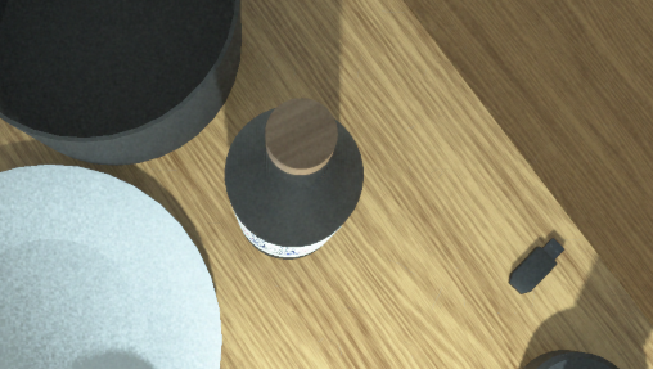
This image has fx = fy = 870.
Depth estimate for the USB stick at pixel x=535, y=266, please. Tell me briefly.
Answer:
65.4 centimetres or so.
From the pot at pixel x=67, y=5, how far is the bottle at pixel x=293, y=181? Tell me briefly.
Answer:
Roughly 35.5 centimetres.
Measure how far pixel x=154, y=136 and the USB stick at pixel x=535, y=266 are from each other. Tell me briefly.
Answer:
Approximately 29.4 centimetres.
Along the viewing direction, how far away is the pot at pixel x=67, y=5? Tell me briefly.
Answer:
About 66.1 centimetres from the camera.
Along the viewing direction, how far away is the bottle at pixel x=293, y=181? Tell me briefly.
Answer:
Approximately 39.5 centimetres.
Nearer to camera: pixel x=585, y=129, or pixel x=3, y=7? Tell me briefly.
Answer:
The closer one is pixel x=3, y=7.
